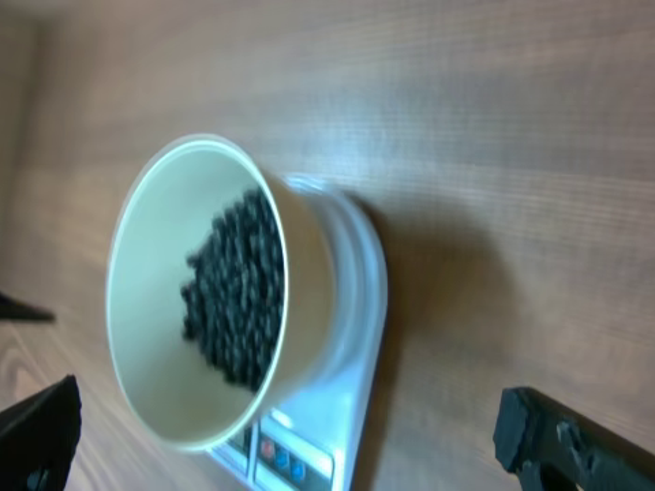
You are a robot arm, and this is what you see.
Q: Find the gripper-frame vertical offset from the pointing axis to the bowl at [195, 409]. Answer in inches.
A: The up/down offset of the bowl at [195, 409] from the tool axis, in the tool frame, is 5.1 inches down.
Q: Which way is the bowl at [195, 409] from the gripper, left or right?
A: The bowl at [195, 409] lies to the gripper's left.
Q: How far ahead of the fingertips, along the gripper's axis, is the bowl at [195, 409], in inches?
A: In the gripper's forward direction, the gap from the tips to the bowl at [195, 409] measures 5.1 inches.
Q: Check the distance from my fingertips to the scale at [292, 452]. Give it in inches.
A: Measured at the fingertips, my distance to the scale at [292, 452] is 8.3 inches.
